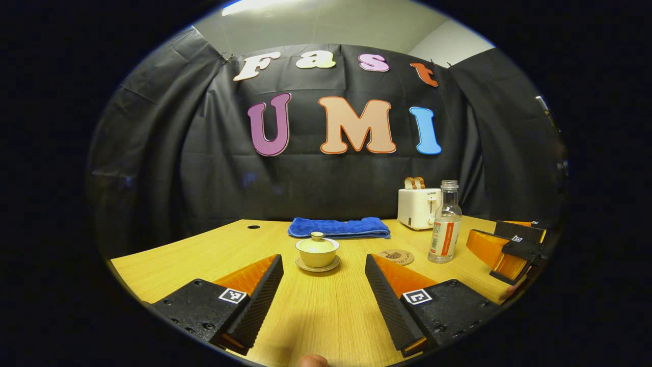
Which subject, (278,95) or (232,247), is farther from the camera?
(278,95)

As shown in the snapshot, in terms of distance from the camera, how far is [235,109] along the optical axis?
2.257 ft

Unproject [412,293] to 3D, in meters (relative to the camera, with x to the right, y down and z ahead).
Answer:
(0.051, 0.071, 0.067)

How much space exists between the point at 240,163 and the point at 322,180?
409 millimetres

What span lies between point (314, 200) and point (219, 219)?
503mm

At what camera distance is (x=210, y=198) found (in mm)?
663

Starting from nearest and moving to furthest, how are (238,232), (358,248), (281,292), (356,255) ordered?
(281,292)
(356,255)
(358,248)
(238,232)

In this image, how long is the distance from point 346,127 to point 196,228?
92.7cm

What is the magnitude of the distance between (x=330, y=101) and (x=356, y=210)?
0.585 metres

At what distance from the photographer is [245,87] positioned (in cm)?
67.1

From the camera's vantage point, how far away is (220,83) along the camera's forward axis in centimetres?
64.3

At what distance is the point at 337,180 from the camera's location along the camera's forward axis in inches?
27.42

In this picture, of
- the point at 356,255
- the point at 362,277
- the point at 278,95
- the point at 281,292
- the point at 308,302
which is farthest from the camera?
the point at 278,95

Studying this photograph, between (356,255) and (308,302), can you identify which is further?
(356,255)

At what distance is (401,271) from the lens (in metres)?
0.106

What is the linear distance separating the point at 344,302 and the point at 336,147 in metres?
0.625

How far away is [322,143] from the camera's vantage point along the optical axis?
2.217 feet

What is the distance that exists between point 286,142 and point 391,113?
52.6 centimetres

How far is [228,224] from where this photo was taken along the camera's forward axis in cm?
70.0

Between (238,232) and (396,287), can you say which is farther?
(238,232)

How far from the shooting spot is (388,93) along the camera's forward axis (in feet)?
2.201

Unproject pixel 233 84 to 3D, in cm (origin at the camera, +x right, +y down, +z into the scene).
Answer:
(-55.8, -69.8, 66.7)

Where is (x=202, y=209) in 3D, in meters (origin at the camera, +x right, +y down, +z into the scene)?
(-0.623, 0.127, 0.641)
